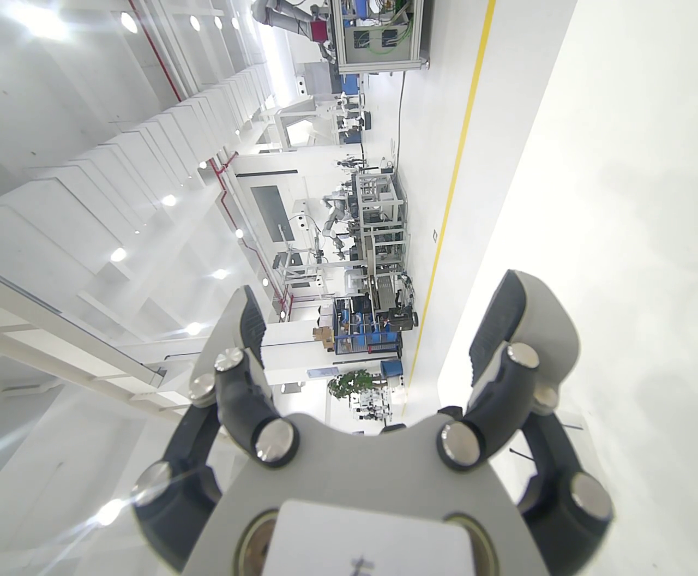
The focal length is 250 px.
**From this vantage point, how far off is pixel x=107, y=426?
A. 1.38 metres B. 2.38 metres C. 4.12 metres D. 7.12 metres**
C

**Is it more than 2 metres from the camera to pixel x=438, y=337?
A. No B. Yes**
B

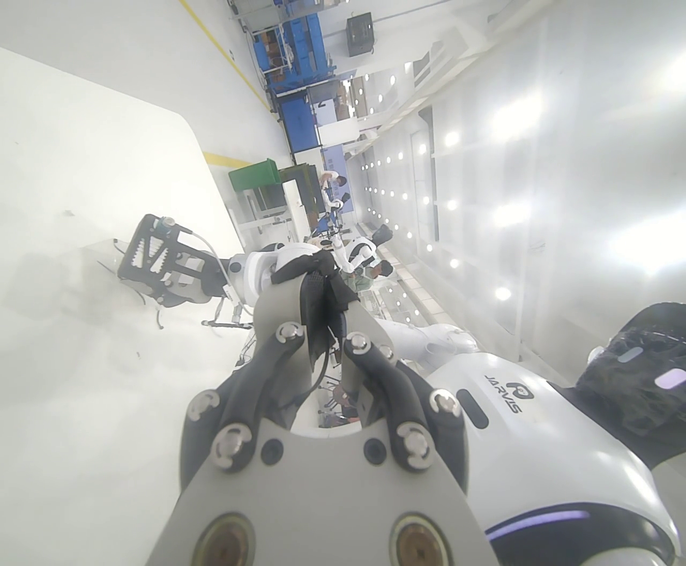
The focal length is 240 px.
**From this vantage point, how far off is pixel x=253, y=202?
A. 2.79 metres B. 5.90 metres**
A

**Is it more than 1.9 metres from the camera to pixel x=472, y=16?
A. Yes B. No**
A

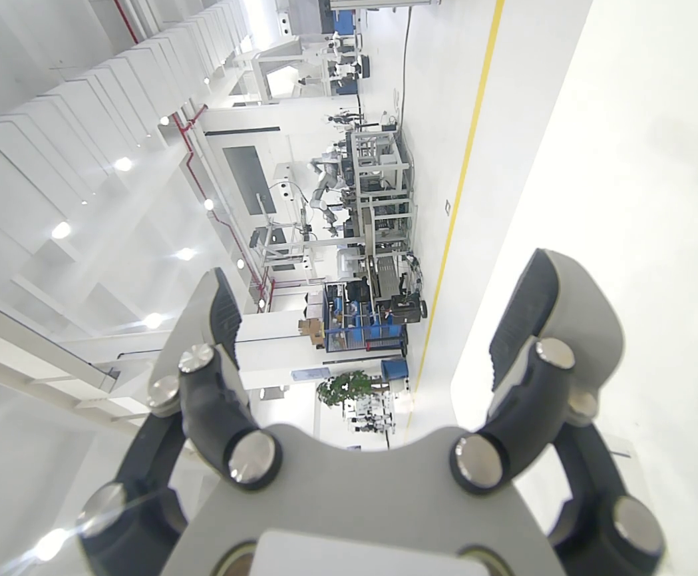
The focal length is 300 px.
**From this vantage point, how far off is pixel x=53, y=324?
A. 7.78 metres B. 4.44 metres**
B

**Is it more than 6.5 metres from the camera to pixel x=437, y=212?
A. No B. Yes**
A

